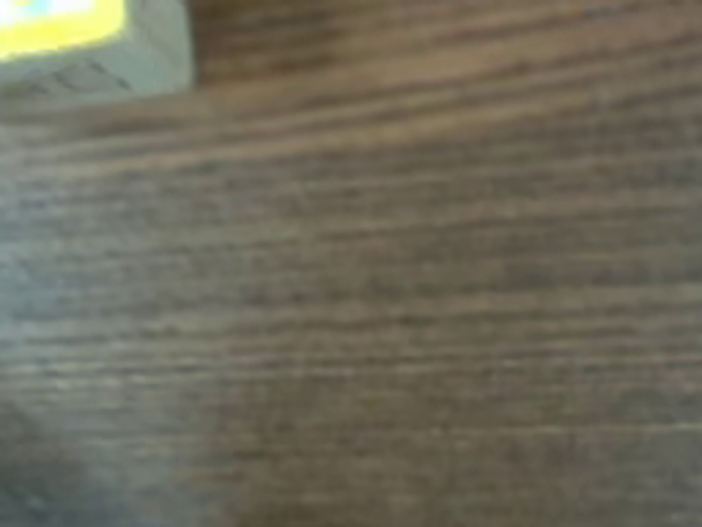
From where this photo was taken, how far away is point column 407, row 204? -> about 4.5 inches
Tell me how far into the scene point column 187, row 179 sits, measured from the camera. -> about 4.5 inches
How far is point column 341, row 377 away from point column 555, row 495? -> about 1.2 inches
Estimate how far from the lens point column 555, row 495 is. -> about 4.5 inches
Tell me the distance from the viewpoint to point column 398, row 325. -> about 4.5 inches
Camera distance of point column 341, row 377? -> about 4.5 inches
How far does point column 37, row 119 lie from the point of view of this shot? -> about 4.6 inches
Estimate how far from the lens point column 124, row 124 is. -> about 4.6 inches
